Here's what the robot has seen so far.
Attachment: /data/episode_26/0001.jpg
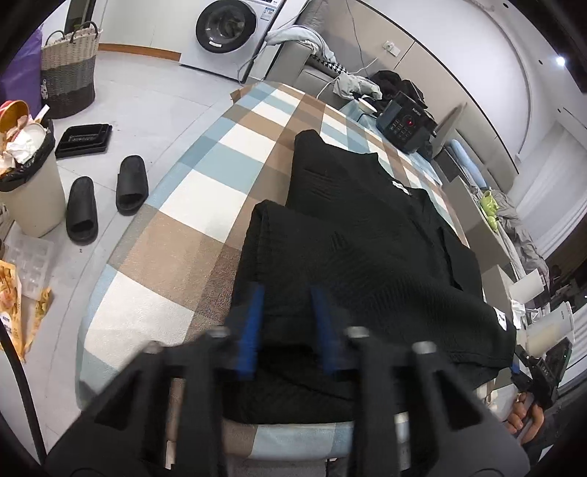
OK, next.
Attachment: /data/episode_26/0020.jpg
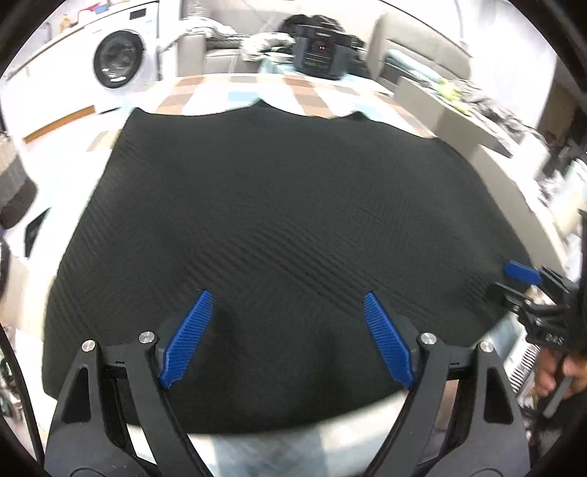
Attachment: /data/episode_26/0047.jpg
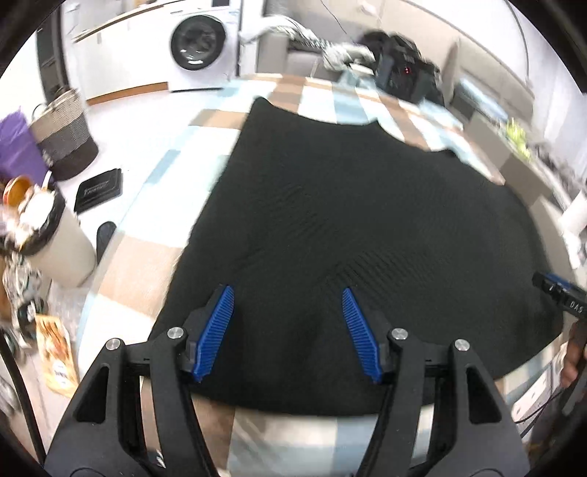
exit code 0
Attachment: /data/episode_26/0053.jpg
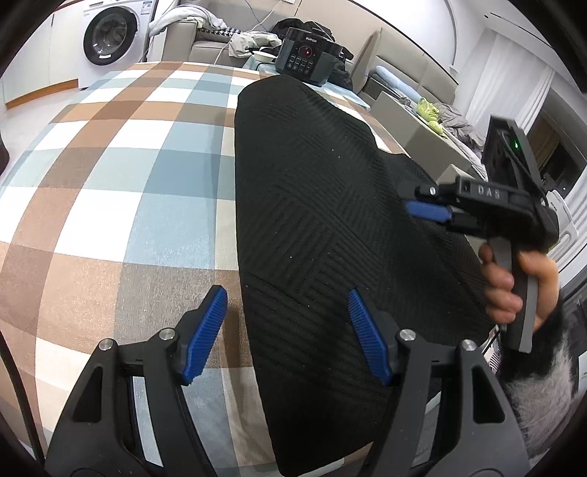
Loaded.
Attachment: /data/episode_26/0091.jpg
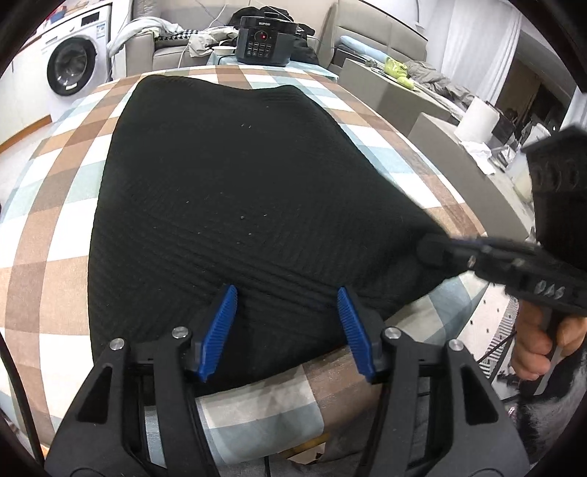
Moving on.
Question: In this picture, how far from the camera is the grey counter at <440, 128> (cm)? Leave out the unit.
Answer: 44.0

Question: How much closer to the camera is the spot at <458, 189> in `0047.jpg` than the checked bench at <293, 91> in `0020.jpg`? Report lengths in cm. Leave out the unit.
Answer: 20.5

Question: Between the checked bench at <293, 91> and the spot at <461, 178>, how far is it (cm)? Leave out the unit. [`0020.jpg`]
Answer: 43.7

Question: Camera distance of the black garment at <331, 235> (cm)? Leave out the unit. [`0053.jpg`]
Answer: 15.8

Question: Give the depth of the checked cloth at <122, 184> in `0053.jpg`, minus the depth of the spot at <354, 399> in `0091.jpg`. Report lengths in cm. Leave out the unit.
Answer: 4.3

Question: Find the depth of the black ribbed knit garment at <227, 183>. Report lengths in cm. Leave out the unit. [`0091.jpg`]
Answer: 20.0

